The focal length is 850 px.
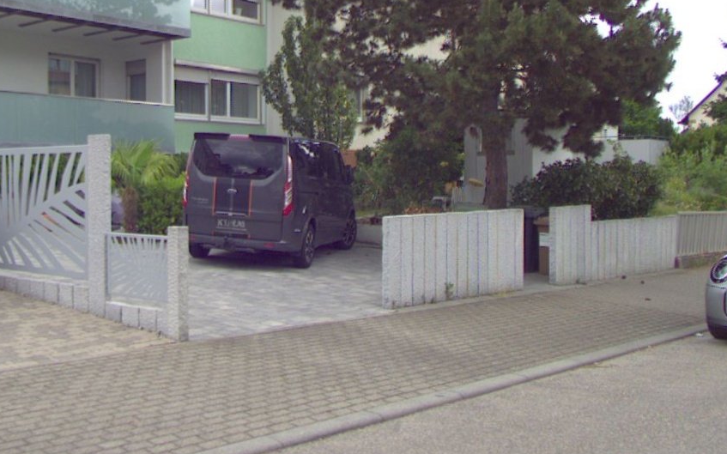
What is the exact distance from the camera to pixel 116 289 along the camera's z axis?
998 centimetres

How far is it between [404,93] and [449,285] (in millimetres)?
4656

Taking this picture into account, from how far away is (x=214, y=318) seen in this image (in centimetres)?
869

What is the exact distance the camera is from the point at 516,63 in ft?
47.5

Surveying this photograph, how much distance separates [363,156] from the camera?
22.2m

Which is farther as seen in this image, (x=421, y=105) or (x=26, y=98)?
(x=26, y=98)

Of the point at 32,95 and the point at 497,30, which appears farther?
the point at 32,95

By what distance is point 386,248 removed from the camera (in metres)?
10.3

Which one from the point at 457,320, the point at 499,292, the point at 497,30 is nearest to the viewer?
the point at 457,320

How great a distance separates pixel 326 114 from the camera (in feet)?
75.5

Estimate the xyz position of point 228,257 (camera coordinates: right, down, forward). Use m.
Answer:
(-2.16, 0.48, 13.53)

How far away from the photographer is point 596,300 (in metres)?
12.2

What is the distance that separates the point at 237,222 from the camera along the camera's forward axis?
41.4 ft

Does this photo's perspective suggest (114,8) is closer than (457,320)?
No

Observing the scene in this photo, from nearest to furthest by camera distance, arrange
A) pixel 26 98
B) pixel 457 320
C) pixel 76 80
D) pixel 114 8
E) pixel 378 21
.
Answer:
pixel 457 320
pixel 378 21
pixel 26 98
pixel 114 8
pixel 76 80

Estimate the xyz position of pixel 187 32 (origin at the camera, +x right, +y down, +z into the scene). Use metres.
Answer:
(-4.18, -4.47, 19.85)

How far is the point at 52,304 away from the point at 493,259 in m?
6.21

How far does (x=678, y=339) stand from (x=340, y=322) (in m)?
3.63

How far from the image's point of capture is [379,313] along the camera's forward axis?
9783 millimetres

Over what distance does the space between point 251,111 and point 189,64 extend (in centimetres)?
320

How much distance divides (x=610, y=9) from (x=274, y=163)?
5847mm

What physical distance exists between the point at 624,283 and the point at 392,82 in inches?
191

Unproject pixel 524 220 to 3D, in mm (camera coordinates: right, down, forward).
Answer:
(2219, -99, 12943)
